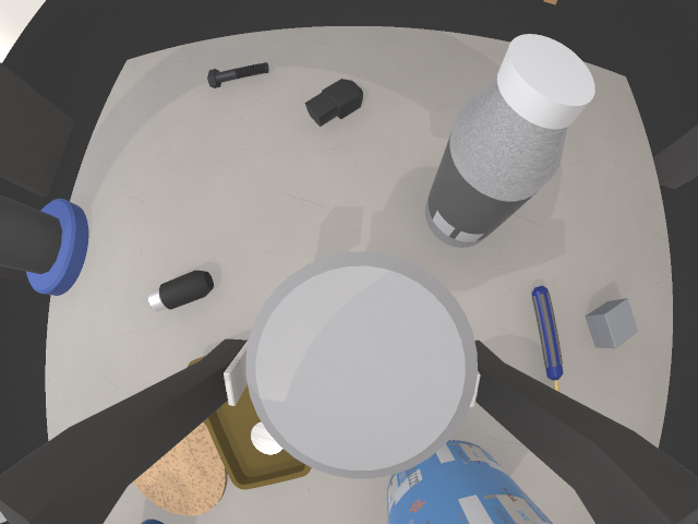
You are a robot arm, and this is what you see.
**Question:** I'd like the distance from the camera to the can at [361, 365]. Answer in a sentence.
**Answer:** The can at [361, 365] appears at a camera distance of 66 millimeters.

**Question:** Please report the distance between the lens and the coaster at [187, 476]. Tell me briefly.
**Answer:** The camera depth at the coaster at [187, 476] is 183 millimeters.

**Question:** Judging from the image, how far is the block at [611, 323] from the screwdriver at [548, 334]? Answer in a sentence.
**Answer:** The direct distance between the block at [611, 323] and the screwdriver at [548, 334] works out to 45 millimeters.

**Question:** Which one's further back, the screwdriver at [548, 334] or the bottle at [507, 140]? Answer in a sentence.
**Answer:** In terms of distance to the camera, between the screwdriver at [548, 334] and the bottle at [507, 140] the larger belongs to the screwdriver.

